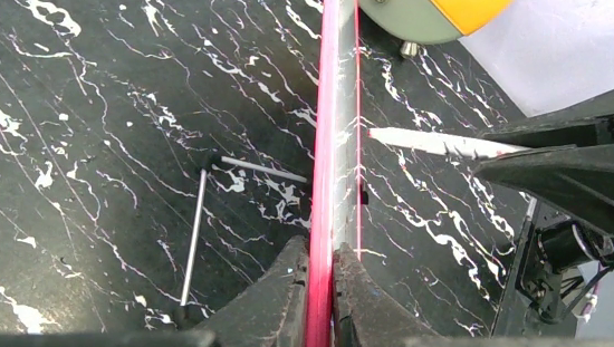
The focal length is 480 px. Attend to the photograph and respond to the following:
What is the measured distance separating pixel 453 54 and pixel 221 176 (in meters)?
0.494

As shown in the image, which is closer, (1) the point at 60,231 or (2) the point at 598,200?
(2) the point at 598,200

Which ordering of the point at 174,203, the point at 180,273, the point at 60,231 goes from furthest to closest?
1. the point at 174,203
2. the point at 180,273
3. the point at 60,231

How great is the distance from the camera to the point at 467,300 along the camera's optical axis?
52.7 centimetres

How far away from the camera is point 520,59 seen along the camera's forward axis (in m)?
0.802

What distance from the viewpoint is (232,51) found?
505 mm

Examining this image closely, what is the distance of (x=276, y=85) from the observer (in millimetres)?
517

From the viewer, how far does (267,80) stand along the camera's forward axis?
514mm

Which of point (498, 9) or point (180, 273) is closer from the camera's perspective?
point (180, 273)

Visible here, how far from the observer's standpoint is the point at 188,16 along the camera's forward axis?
0.494m

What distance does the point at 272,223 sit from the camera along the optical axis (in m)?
0.436

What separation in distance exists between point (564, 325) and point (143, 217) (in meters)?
0.542

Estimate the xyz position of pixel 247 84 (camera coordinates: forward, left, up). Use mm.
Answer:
(497, 60, 90)

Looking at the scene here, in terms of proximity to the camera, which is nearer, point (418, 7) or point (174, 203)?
point (174, 203)

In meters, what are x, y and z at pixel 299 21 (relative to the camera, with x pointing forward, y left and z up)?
(0.590, 0.008, 0.183)

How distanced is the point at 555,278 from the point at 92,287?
0.564 meters

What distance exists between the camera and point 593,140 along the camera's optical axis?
220 mm

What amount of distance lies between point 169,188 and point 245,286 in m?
0.101

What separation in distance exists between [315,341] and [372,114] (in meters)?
0.492

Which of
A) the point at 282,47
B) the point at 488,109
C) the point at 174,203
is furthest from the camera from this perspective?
the point at 488,109

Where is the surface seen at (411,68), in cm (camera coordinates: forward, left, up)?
(67.8, -14.7, 14.7)

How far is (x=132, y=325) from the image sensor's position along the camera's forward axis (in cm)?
33.5

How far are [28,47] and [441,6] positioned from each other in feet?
1.460
